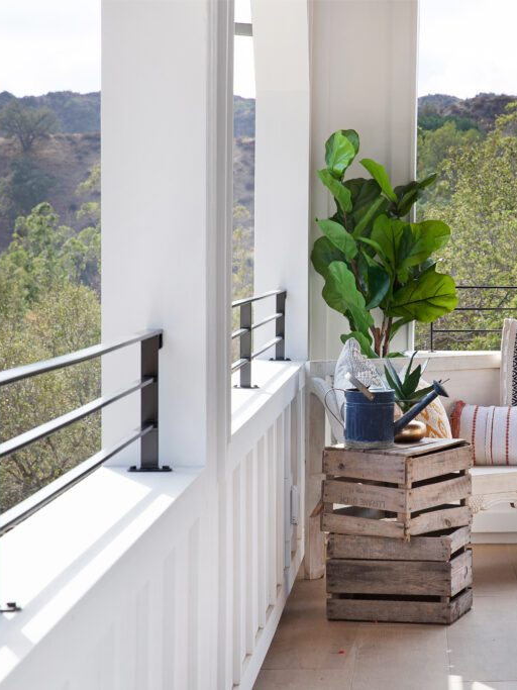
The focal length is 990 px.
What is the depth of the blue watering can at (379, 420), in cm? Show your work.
Endpoints: (345, 395), (446, 395)
Real size ≈ 33.1 cm
Size in the image = 446 − 345 = 101 px
Distance = focal length × real size / size in the image = 990 × 33.1 / 101 = 324.4 cm
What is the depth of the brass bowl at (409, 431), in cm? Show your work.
Endpoints: (395, 435), (426, 435)
Real size ≈ 10.4 cm
Size in the image = 426 − 395 = 31 px
Distance = focal length × real size / size in the image = 990 × 10.4 / 31 = 332.1 cm
